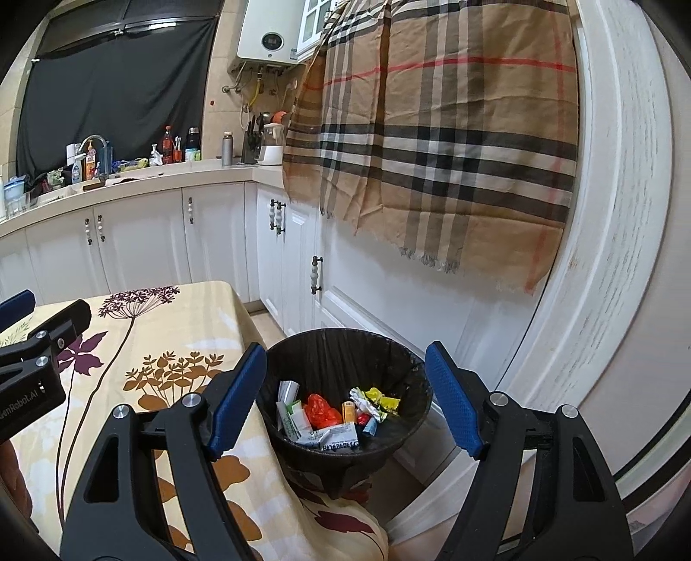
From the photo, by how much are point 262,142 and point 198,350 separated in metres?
1.321

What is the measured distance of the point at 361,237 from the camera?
593mm

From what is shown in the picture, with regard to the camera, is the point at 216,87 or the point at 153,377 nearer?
the point at 153,377

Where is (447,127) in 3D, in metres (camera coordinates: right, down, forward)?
(0.139, -0.208, 0.308)

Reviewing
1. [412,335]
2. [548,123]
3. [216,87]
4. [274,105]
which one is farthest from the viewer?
[274,105]

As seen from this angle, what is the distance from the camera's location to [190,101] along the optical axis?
46.18 inches

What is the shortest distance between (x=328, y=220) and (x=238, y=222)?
0.666 m

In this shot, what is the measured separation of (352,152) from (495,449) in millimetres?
516

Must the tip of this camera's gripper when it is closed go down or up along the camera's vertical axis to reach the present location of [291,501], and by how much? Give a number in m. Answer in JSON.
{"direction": "down", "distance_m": 0.141}

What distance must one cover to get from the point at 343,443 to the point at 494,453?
1.187 feet

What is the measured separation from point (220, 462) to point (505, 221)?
408 millimetres

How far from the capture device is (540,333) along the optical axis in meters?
0.124

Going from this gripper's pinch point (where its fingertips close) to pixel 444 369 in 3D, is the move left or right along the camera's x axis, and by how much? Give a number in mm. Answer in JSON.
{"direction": "right", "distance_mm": 38}

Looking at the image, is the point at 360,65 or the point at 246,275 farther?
the point at 246,275

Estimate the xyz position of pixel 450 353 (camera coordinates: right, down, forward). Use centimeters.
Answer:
(18.9, 13.7, 44.7)

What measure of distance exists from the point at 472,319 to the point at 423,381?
12.9 centimetres

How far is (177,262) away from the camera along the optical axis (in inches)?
41.37

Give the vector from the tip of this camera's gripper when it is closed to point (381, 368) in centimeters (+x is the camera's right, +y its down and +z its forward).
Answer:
(6.5, 13.4, 35.1)

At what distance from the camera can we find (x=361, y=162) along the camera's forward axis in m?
0.456

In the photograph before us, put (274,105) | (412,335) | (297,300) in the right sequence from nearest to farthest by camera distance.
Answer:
(412,335) < (297,300) < (274,105)

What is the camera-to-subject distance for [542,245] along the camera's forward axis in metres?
0.264

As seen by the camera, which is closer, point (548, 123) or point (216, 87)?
point (548, 123)

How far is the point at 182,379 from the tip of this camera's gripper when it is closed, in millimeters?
235

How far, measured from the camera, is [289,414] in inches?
15.19

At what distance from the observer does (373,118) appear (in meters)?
0.397

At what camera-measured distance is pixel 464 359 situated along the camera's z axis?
423 millimetres

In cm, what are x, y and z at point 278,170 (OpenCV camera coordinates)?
(-23.8, -37.6, 85.7)
